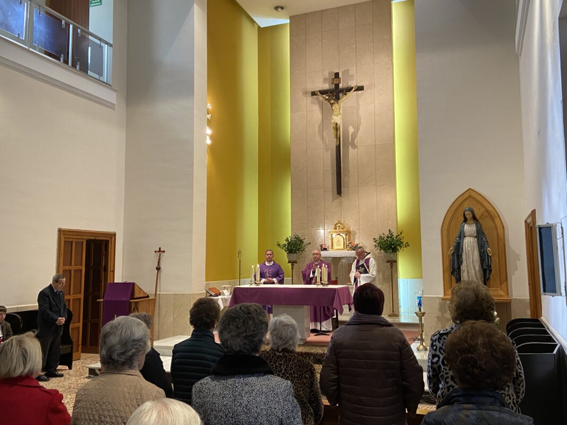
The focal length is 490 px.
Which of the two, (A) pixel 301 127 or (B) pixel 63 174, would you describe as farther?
(A) pixel 301 127

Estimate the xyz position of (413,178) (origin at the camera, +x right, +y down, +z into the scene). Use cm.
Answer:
(310, -82, 1179)

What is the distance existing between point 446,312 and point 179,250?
5.06 meters

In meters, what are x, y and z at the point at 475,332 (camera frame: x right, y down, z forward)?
(0.71, 0.44, 1.82)

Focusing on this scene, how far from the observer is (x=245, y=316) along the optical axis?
2260mm

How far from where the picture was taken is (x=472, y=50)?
868 centimetres

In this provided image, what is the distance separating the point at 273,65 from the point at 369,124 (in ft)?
11.1

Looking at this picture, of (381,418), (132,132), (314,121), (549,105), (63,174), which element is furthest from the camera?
(314,121)

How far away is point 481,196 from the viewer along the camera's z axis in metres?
8.32

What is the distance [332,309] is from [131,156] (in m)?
5.20

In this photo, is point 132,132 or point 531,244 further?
point 132,132

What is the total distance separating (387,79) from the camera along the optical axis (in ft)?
39.3

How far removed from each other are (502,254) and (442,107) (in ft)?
8.94

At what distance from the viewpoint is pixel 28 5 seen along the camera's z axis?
823 cm

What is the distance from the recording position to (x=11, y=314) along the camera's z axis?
712 centimetres

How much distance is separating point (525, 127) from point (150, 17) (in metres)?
7.73

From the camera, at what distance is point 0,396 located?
2.19 metres

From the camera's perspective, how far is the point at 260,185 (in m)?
13.3

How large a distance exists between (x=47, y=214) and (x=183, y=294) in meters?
2.83

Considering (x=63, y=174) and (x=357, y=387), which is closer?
(x=357, y=387)

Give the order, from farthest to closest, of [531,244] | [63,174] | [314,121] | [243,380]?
[314,121] → [63,174] → [531,244] → [243,380]

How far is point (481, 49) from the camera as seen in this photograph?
8648 millimetres

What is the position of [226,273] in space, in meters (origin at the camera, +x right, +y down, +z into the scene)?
(-1.31, 1.40, 11.29)
